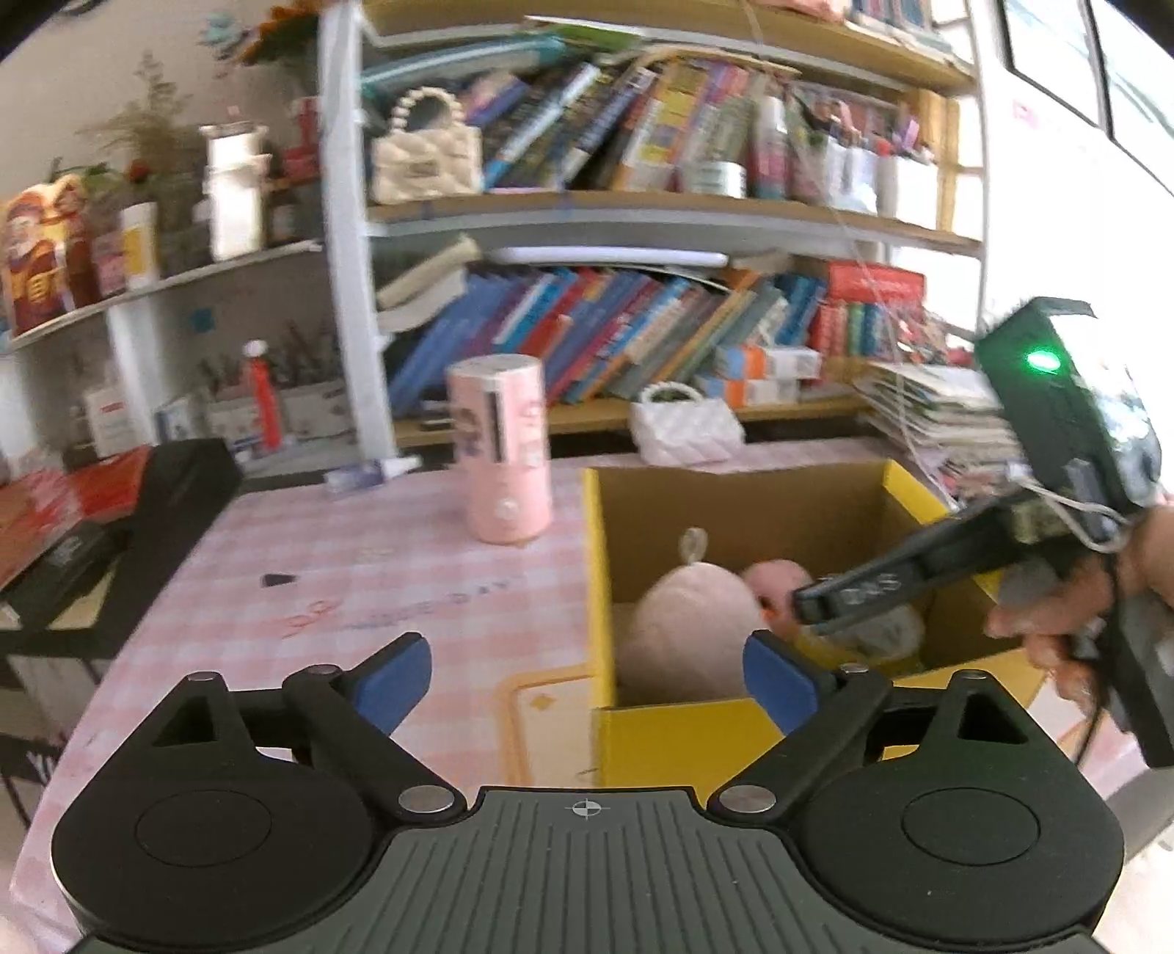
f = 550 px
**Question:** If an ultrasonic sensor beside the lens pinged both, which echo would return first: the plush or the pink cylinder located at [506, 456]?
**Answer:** the plush

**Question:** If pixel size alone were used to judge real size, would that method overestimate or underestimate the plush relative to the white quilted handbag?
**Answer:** overestimate

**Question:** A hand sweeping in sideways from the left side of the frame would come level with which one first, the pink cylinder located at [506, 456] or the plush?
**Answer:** the pink cylinder

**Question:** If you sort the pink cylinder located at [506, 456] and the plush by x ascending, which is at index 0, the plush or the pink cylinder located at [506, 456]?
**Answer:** the pink cylinder

